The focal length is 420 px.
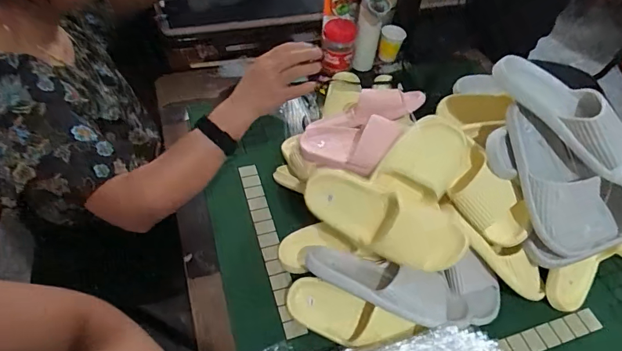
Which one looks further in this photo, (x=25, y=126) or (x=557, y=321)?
(x=557, y=321)

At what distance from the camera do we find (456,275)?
695 mm

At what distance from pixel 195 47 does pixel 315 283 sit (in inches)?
27.96

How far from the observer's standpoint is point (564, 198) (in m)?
0.650

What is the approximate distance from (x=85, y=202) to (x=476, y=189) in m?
0.607

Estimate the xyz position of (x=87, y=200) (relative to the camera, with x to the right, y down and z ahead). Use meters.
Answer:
(-0.317, 0.036, 0.595)

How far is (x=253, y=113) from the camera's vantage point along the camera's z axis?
648 millimetres

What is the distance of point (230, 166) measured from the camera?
91.0cm

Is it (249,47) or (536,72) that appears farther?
(249,47)

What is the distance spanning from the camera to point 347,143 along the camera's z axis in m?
0.799

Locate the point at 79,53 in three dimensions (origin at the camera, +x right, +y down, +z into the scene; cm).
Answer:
(-43.3, -22.8, 78.6)

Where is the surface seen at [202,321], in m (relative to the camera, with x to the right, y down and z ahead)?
(-0.189, 0.253, 0.730)

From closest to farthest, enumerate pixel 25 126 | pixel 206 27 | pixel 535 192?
pixel 25 126, pixel 535 192, pixel 206 27

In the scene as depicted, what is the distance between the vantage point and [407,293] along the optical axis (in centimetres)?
64.1

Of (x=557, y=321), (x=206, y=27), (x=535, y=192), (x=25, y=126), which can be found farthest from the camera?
(x=206, y=27)

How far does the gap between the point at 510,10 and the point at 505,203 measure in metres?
0.774

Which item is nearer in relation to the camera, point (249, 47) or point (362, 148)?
point (362, 148)

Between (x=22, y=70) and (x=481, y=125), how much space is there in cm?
75.0

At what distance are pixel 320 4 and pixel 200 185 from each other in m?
0.766

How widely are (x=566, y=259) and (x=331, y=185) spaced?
1.325ft

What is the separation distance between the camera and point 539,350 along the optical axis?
71.5 centimetres

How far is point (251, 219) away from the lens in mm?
841

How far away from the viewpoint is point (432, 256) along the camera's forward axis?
2.106 ft
